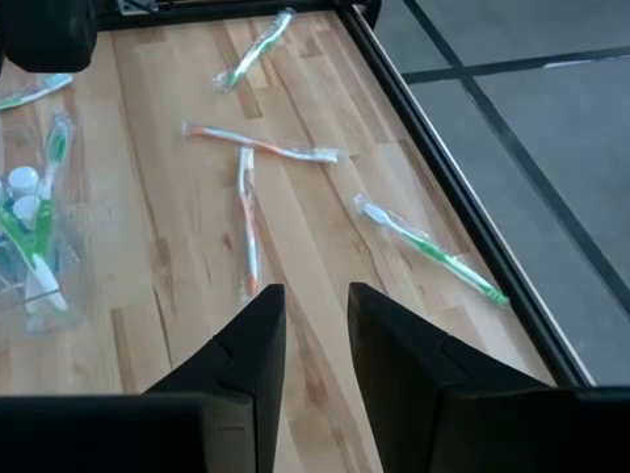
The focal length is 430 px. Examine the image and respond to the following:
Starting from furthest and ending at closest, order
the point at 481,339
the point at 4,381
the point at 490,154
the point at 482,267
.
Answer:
the point at 490,154
the point at 482,267
the point at 481,339
the point at 4,381

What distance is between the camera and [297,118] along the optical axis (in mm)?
560

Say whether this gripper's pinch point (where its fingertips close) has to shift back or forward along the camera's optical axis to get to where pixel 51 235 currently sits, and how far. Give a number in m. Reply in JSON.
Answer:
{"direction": "forward", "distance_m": 0.232}

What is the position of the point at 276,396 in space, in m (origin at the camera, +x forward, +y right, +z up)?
(0.084, -0.008, -0.031)

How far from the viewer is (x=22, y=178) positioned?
341 mm

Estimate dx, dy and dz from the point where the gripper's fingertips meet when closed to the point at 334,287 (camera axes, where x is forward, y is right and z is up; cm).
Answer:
(34.4, 1.7, -3.5)

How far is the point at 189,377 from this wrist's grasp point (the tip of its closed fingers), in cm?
5.3

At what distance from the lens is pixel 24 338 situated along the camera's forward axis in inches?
14.49

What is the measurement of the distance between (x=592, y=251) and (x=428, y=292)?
150.0 cm

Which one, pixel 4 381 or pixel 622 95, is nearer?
pixel 4 381

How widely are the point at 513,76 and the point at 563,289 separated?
3.580ft

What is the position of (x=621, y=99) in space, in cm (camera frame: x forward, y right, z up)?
(216.5, 147.6, 66.3)

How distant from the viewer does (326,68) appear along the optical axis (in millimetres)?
618

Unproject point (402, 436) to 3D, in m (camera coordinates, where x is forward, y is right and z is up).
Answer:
(0.081, 0.016, -0.037)

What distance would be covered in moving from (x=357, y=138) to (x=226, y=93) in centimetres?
18.2

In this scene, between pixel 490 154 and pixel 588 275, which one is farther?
pixel 490 154

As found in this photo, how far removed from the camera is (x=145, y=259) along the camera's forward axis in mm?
427

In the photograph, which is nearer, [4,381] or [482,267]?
[4,381]

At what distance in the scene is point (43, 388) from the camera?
0.35 metres

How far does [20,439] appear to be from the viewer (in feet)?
0.11

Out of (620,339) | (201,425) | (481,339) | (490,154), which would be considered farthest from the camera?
(490,154)

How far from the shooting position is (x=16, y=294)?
1.260 ft

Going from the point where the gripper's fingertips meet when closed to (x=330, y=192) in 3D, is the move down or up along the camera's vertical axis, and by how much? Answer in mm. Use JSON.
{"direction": "up", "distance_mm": 70}

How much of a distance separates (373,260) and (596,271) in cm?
149.4

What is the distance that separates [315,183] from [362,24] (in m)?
0.31

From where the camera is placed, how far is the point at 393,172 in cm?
54.5

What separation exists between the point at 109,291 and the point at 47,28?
264 mm
